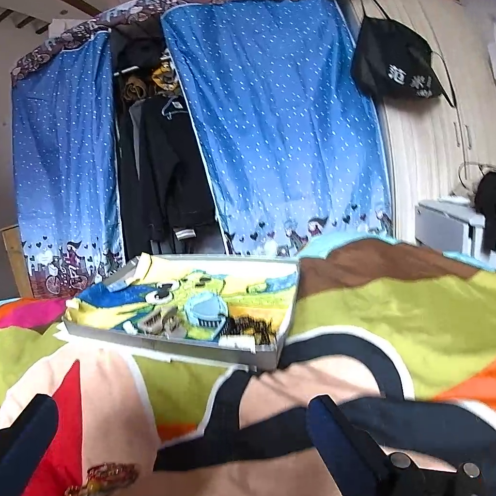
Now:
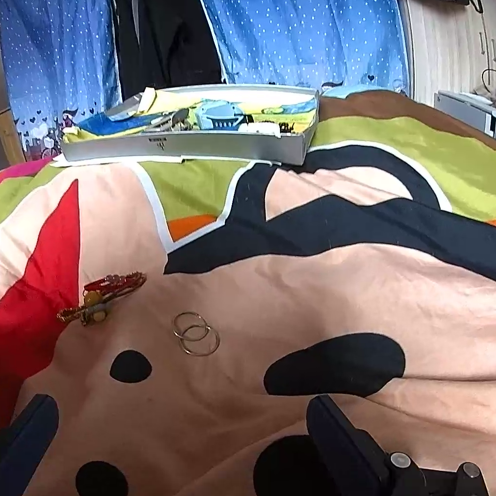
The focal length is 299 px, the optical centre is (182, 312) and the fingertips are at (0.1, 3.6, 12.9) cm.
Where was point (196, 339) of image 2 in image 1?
out of view
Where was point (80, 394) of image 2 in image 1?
out of view
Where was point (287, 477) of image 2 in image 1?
out of view
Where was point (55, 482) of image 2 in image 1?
out of view
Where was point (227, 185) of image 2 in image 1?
[207, 395]
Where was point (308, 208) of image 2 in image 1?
[275, 420]
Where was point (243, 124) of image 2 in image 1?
[224, 336]
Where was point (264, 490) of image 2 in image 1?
out of view
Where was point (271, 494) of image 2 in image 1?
out of view
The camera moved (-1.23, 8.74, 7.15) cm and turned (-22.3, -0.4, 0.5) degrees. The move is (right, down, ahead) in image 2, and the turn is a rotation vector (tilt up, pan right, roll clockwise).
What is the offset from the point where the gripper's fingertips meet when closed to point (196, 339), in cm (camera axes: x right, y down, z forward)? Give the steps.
Match in image 1: out of view, so can't triangulate
Depth by eye ≈ 23.7 cm
Right of the camera = (x - centre x) · depth / focal length = (196 - 182) · 23.7 / 299 = 1.1 cm
Down from the camera = (y - centre y) · depth / focal length = (339 - 312) · 23.7 / 299 = 2.1 cm
Offset = (right, down, depth) - fingertips = (1.1, 2.1, 23.7) - (0.1, 3.6, 12.9) = (1.0, -1.5, 10.8) cm
Between the fingers? no
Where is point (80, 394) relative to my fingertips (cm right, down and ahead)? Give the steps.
Match in image 1: out of view, so can't triangulate
Depth by eye ≈ 18.4 cm
Right of the camera ≈ -6.8 cm
Down from the camera ≈ 5.4 cm
Offset = (right, down, depth) - fingertips = (-6.8, 5.4, 18.4) - (0.1, 3.6, 12.9) = (-6.9, 1.8, 5.5) cm
Between the fingers? no
